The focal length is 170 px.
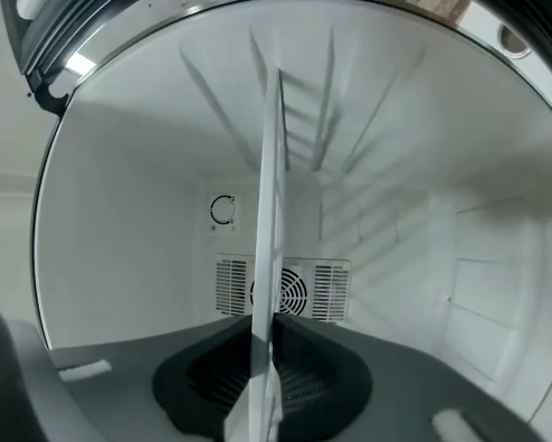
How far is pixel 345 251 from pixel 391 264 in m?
0.077

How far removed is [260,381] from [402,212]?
0.893 ft

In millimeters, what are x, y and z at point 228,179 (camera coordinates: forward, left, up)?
(251, 72, 64)

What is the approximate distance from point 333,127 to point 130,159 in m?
0.224

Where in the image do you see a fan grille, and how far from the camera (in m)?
(297, 287), 0.225 m

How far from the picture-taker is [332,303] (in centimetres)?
22.0

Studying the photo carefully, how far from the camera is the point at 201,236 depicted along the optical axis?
9.87 inches

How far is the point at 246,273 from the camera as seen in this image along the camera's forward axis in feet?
0.773

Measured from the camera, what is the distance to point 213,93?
10.0 cm

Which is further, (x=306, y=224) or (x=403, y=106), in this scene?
(x=306, y=224)

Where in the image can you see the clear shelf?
(272,232)

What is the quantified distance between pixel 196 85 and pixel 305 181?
0.584ft

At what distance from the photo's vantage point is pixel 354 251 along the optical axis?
0.225 meters

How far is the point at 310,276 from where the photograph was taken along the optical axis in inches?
8.88

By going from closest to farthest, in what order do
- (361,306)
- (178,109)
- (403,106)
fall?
(403,106)
(178,109)
(361,306)

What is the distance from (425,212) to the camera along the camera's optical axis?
0.739ft

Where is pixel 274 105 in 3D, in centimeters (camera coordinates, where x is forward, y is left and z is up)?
(10.7, 0.1, 8.1)

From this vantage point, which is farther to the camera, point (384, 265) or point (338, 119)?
point (384, 265)

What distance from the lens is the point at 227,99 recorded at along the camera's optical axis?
0.350ft
